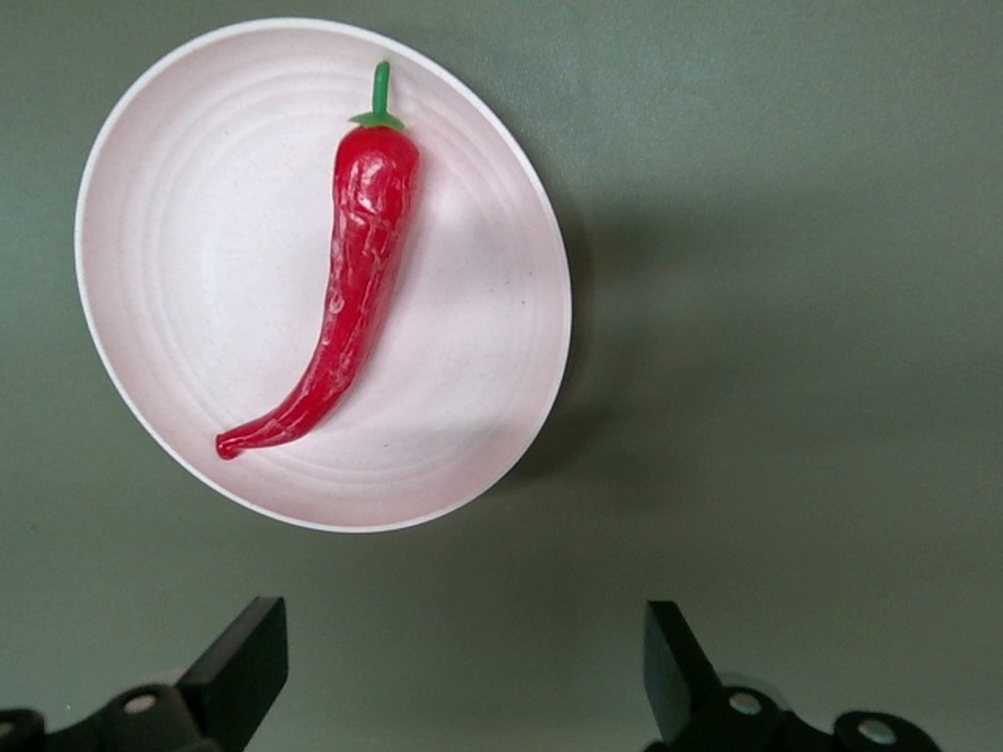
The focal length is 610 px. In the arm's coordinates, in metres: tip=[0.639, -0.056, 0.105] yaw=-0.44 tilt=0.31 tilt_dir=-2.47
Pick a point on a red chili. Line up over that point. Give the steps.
Red chili: at (337, 296)
Going straight down, the gripper lands at: (510, 462)
Error right in the image: about -0.065 m
Error up in the image: about 0.067 m
Image right, in the arm's axes = (cos(yaw), sin(yaw)) = (cos(-0.44), sin(-0.44)) = (0.905, -0.426)
Image up, in the arm's axes = (-sin(yaw), cos(yaw)) = (0.426, 0.905)
Move = error right * image right + error up * image up = -0.065 * (0.905, -0.426) + 0.067 * (0.426, 0.905) = (-0.030, 0.088) m
Goal = tip + move = (0.639, -0.056) + (-0.030, 0.088) = (0.609, 0.032) m
Length of the move = sqrt((-0.030)^2 + 0.088^2) = 0.093 m
Lined up before the move (within 0.02 m)? 0.093 >= 0.02, so no
